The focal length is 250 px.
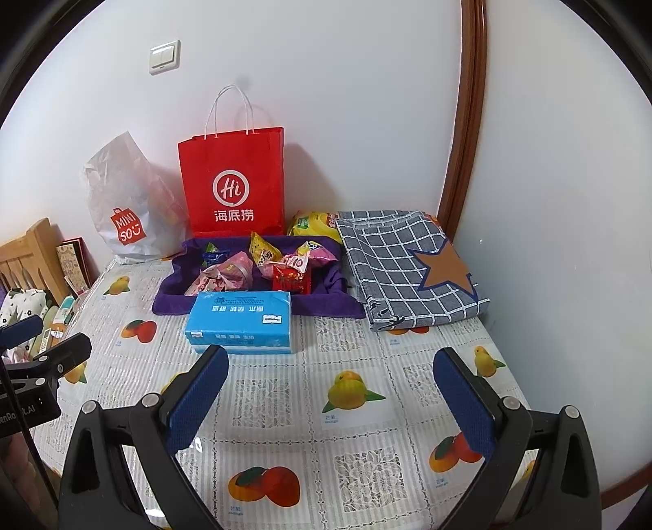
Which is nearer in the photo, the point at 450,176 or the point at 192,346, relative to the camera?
the point at 192,346

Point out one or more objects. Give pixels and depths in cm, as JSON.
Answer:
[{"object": "yellow snack bag", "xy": [314, 224], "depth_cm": 59.4}, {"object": "white plastic bag", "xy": [126, 204], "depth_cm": 39.4}, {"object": "purple cloth", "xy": [171, 290], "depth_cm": 40.2}, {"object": "blue tissue pack", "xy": [241, 322], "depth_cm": 32.6}, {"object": "folded checked cloth", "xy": [408, 265], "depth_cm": 52.1}, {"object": "red paper bag", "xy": [232, 184], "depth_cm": 47.6}]

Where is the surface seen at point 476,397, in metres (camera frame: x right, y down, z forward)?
(0.050, 0.041, 0.069)

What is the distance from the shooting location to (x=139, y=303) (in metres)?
0.400

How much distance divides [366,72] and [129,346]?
0.765m

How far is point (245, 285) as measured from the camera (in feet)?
1.346

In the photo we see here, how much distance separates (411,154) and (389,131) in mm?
90

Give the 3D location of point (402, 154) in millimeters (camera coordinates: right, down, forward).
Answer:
(191, -330, 596)

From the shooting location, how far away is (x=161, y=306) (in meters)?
0.381

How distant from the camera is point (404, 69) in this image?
0.449 meters

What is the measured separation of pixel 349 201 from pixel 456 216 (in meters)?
0.320

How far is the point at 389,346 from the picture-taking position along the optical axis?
38.3cm

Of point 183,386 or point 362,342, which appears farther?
point 362,342

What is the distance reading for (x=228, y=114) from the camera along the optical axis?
1.557 feet

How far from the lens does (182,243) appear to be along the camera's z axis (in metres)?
0.507

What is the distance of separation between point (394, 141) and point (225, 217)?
462mm

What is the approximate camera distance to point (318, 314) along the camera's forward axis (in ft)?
1.390

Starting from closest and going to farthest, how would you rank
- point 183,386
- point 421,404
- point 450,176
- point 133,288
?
point 183,386
point 421,404
point 133,288
point 450,176
